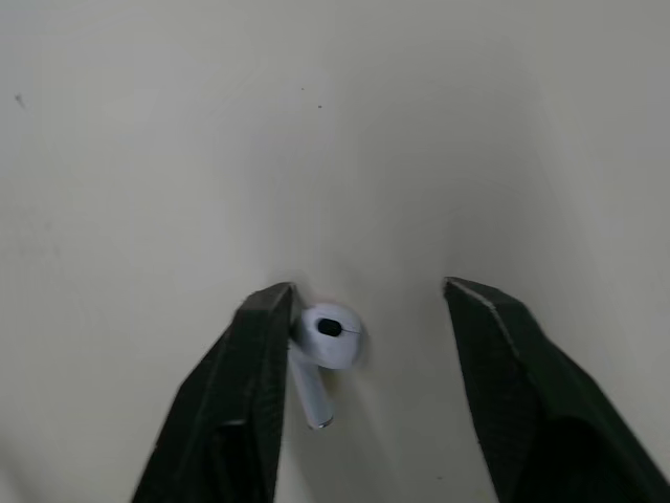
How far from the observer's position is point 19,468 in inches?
4.06

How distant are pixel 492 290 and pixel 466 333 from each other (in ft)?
0.040

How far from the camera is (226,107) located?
0.097m

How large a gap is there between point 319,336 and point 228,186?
43mm

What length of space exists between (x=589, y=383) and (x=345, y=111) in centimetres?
7.4

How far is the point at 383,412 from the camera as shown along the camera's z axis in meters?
0.104

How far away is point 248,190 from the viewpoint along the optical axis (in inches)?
3.90

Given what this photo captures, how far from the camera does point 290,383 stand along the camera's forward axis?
10.2 cm

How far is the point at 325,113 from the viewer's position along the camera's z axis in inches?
3.82

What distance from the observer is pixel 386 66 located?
0.096 meters

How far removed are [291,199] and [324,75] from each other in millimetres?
30

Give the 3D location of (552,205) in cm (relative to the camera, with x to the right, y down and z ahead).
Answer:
(5.3, -1.1, 10.0)

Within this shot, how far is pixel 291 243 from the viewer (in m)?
0.101

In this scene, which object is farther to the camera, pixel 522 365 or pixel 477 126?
pixel 477 126

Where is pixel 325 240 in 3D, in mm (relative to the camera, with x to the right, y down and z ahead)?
(-3, -3, 101)

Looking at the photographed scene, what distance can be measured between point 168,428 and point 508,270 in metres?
0.082

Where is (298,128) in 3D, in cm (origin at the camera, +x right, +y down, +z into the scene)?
(-1.0, -3.0, 9.7)

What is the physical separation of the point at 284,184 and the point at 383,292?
0.036 meters

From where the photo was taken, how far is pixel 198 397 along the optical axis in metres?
0.065
